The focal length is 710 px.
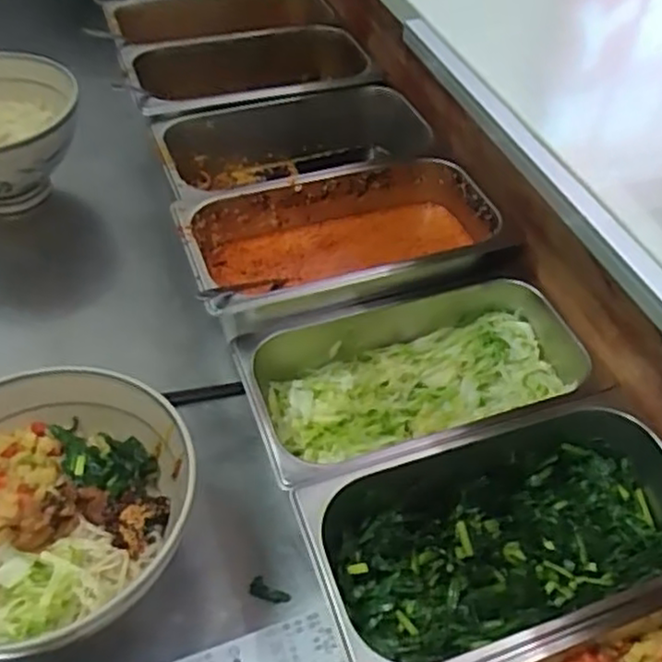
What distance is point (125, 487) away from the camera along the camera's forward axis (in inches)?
22.68

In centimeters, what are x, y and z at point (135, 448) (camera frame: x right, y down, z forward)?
(-16.2, 9.8, 59.9)

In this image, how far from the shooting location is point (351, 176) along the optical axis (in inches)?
31.26

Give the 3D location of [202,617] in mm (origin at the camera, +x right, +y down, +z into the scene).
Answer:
(-107, 241, 601)

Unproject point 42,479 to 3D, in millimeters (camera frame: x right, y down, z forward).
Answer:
(-227, 118, 573)

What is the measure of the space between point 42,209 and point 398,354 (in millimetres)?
513

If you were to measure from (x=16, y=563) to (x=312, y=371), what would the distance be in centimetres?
31.2

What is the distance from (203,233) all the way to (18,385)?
0.244 m

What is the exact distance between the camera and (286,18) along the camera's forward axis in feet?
3.251

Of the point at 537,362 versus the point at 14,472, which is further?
the point at 537,362

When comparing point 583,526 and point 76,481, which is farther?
point 583,526

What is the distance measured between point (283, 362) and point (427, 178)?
0.272m

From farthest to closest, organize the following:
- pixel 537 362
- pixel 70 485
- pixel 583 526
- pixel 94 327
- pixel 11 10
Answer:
pixel 11 10 → pixel 94 327 → pixel 537 362 → pixel 583 526 → pixel 70 485

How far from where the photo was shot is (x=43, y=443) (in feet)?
1.951

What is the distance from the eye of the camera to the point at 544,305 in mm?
730

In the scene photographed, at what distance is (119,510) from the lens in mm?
563

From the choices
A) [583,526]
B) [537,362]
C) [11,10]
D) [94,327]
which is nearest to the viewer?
[583,526]

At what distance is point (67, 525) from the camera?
1.774 feet

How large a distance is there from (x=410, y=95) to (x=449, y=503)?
0.521 meters

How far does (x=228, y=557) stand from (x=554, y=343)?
0.389 metres

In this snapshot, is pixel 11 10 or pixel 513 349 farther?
pixel 11 10

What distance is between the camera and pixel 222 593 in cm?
61.9

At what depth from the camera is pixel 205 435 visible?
730 millimetres
